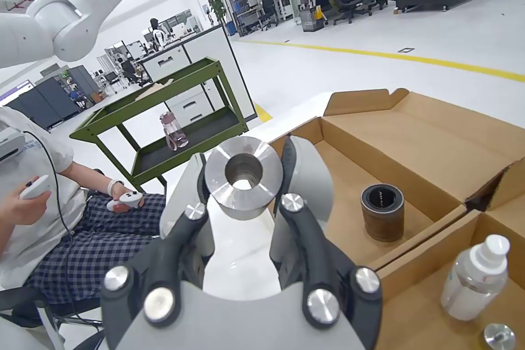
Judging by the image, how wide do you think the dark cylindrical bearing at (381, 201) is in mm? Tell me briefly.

Edge to edge, the dark cylindrical bearing at (381, 201) spans 50 mm.

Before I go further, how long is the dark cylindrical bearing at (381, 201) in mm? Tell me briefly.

The estimated length of the dark cylindrical bearing at (381, 201) is 82 mm.

